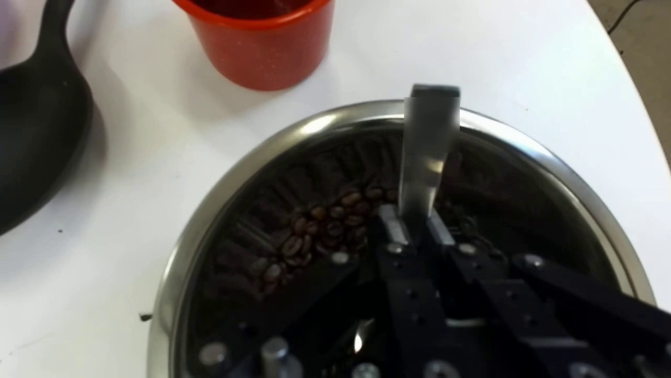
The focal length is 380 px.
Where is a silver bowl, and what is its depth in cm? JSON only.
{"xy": [315, 125], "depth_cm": 17.5}
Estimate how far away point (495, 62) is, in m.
0.259
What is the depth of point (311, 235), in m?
0.208
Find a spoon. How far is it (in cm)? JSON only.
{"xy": [423, 168], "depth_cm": 14.2}
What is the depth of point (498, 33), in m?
0.264
